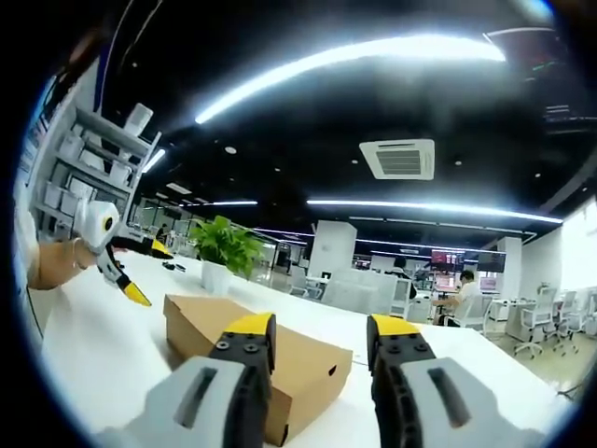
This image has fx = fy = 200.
So which is further, point (370, 149) or point (161, 302)? Answer in a sentence.
Answer:
Comparing point (370, 149) with point (161, 302), the object at greater depth is point (370, 149).
So which is further, point (189, 190) or point (329, 118)? Answer in a sentence.
Answer:
Comparing point (189, 190) with point (329, 118), the object at greater depth is point (189, 190).
So which is further, point (277, 85) or point (331, 127)? Answer in a sentence.
Answer:
Comparing point (277, 85) with point (331, 127), the object at greater depth is point (331, 127).
Does point (288, 246) sit beyond the 10 meters mark from the camera? (yes/no)
Answer:
No
From point (161, 302), how far is point (370, 149)? Answer in a sentence.
Answer:
From point (161, 302) to point (370, 149) it is 2.52 meters.
Point (288, 246) from point (331, 127), distance? Answer in a sentence.
Answer:
The distance separating point (288, 246) and point (331, 127) is roughly 3.52 meters.
Point (329, 118) to point (277, 85), how far? Answer in a sentence.
Answer:
The estimated distance from point (277, 85) to point (329, 118) is 0.75 meters.
